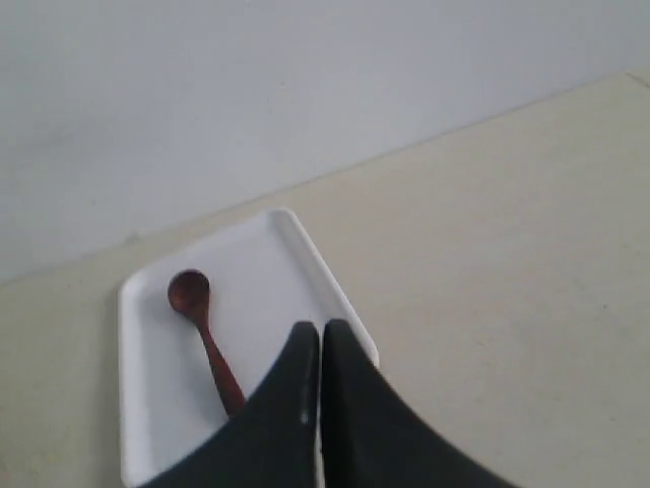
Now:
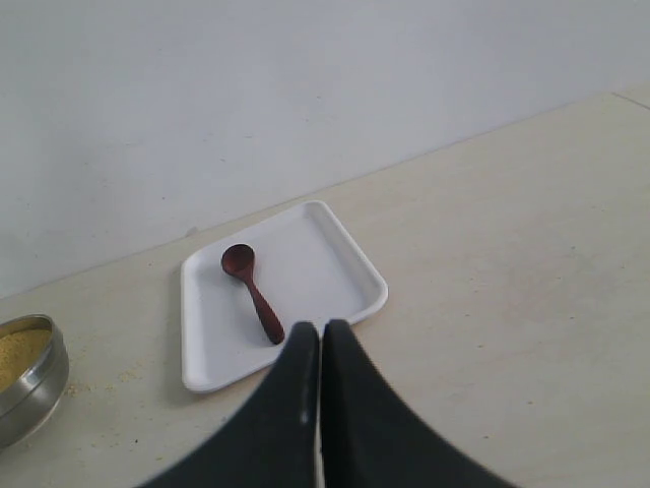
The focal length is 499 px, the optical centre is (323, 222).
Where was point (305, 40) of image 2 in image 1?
[266, 13]
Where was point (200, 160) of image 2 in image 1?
[137, 158]
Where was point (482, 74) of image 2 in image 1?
[482, 58]
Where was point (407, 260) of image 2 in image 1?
[397, 309]
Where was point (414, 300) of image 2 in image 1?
[410, 374]
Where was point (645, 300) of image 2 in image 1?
out of view
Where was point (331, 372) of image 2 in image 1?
on the gripper
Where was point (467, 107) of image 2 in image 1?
[461, 96]
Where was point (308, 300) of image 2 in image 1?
hidden
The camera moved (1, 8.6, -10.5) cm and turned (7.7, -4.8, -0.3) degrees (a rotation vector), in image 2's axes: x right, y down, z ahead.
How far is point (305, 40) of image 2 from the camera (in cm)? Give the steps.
In image 1: (266, 13)
Lens distortion: small
Corrected for the turn = (266, 13) rotated by (-7.7, 4.8, 0.3) degrees = (311, 89)
Shift in y = 89 - 40 = 49 px
Pixels from centre = 89 - 222 = -133 px
Depth = (focal length · move down - pixels from centre · move ahead) / shift = (499 · 8.6 - (-133) · (-10.5)) / 49 = (4291.4 - 1396.5) / 49 = 2894.9 / 49 = 59.1 cm
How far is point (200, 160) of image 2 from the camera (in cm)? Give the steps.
In image 1: (137, 158)
Lens distortion: small
Corrected for the turn = (137, 158) rotated by (-7.7, 4.8, 0.3) degrees = (185, 225)
Shift in y = 225 - 160 = 65 px
Pixels from centre = 225 - 222 = 3 px
Depth = (focal length · move down - pixels from centre · move ahead) / shift = (499 · 8.6 - 3 · (-10.5)) / 65 = (4291.4 - (-31.5)) / 65 = 4322.9 / 65 = 66.5 cm
